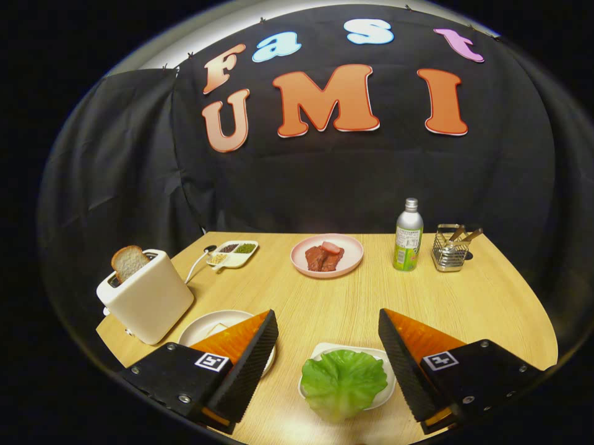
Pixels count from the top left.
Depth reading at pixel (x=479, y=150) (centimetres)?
44.2 cm
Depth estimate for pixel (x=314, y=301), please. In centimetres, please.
40.1 cm
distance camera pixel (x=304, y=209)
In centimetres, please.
83.6 cm
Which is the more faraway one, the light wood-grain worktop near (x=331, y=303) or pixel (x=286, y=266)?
pixel (x=286, y=266)
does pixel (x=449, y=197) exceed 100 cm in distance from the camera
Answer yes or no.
no
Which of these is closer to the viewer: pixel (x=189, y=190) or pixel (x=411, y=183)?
pixel (x=411, y=183)
